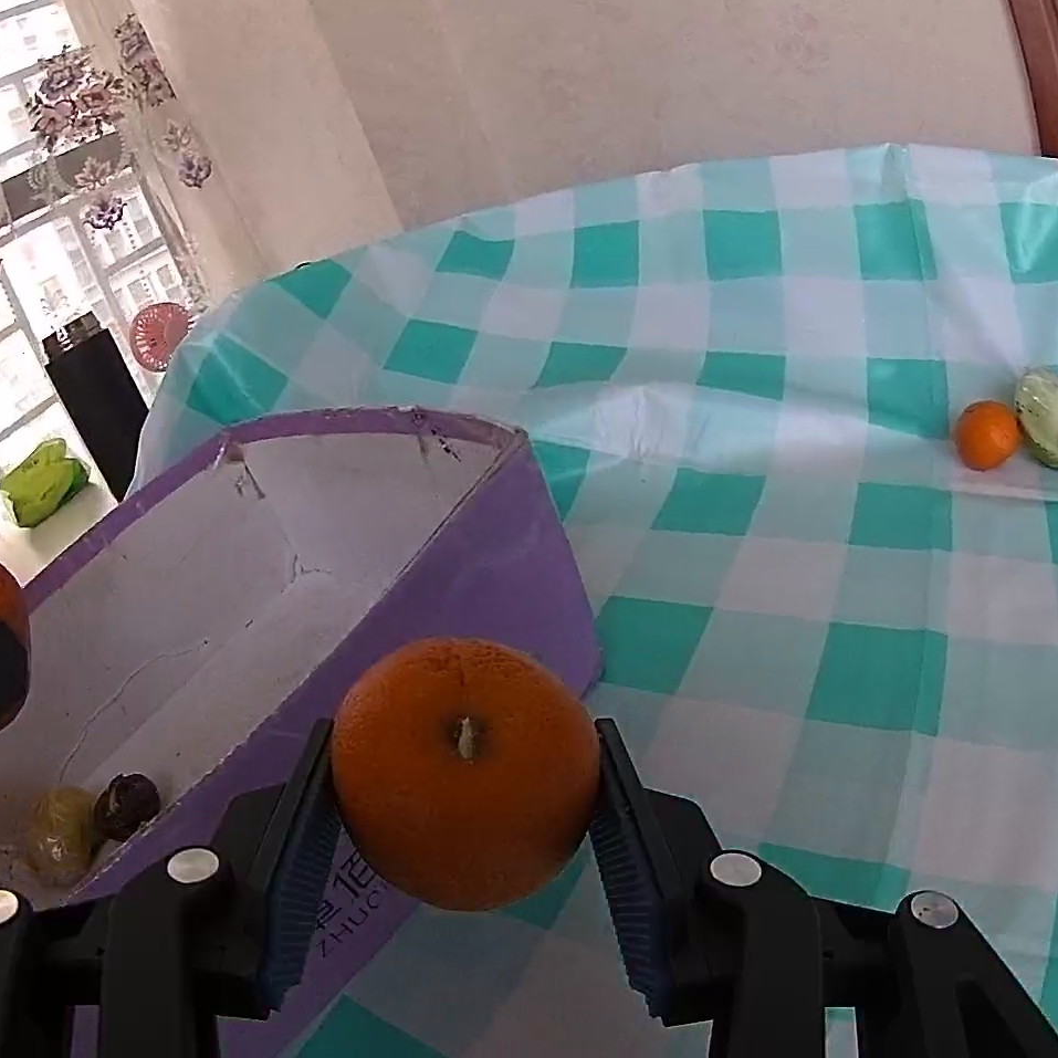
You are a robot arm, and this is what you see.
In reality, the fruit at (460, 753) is four centimetres wide.
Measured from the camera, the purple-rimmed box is forty-three centimetres away.
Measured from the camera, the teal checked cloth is twenty centimetres away.
